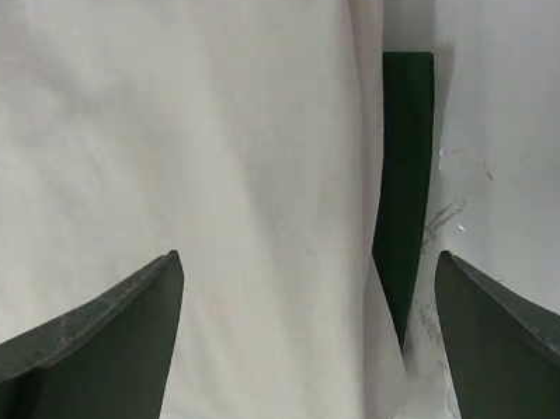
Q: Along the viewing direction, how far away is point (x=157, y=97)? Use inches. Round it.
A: 9 inches.
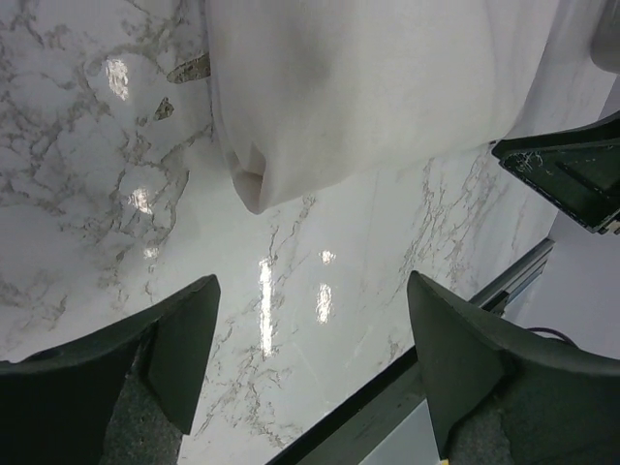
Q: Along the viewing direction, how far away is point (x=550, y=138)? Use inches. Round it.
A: 12 inches.
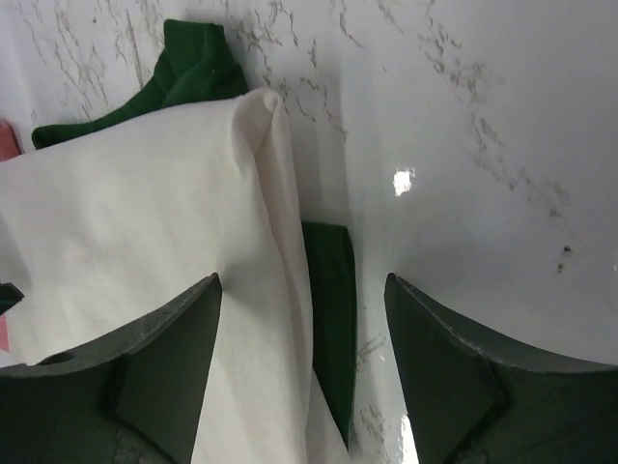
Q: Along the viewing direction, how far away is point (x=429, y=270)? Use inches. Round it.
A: 6 inches.
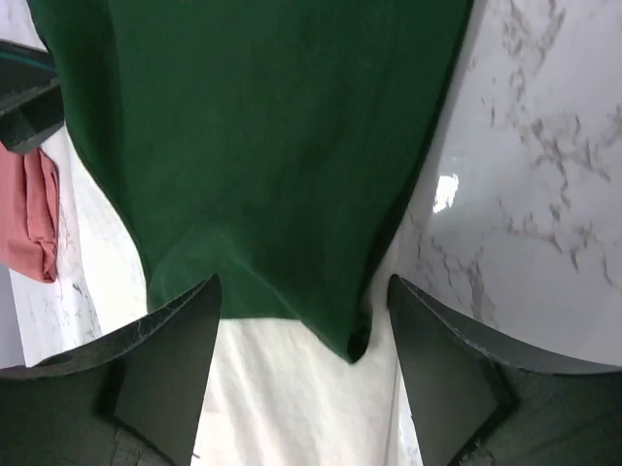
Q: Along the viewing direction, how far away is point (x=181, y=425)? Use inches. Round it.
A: 4 inches.
